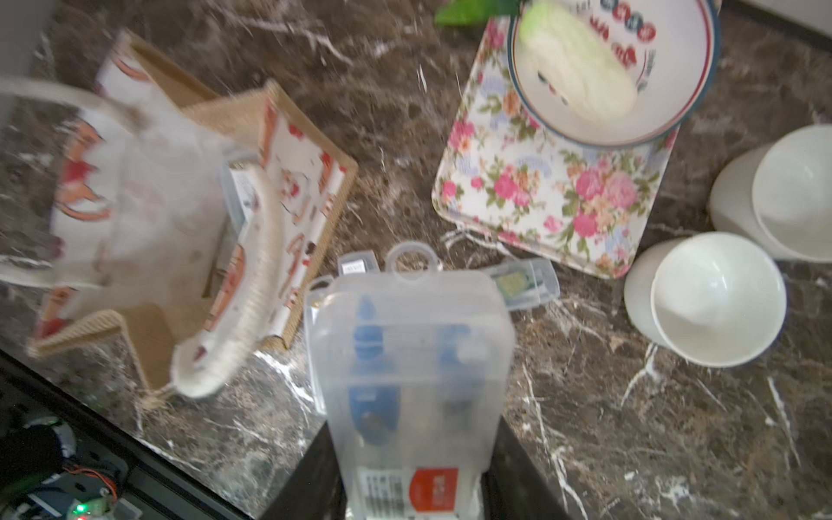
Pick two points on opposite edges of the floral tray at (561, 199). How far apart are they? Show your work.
True size ≈ 21.5 cm
Edges: (458, 112), (658, 185)
Apparent size = sqrt((658 - 458)^2 + (185 - 112)^2) = 213 px
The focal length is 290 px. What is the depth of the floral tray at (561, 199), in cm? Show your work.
Depth = focal length * true size / apparent size = 290 * 21.5 / 213 = 29.3 cm
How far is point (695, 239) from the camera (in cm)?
25.5
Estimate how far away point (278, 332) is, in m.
0.333
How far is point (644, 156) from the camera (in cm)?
30.4
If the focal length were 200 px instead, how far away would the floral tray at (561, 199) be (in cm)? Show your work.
Depth = focal length * true size / apparent size = 200 * 21.5 / 213 = 20.2 cm
